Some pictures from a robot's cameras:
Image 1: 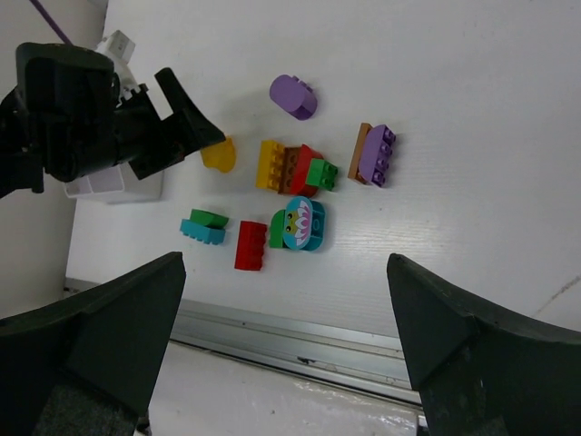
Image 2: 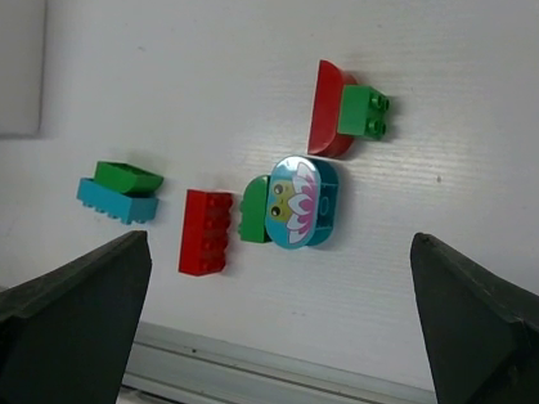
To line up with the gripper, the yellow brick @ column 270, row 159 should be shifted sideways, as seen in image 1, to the right.
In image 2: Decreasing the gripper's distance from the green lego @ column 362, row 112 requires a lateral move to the right.
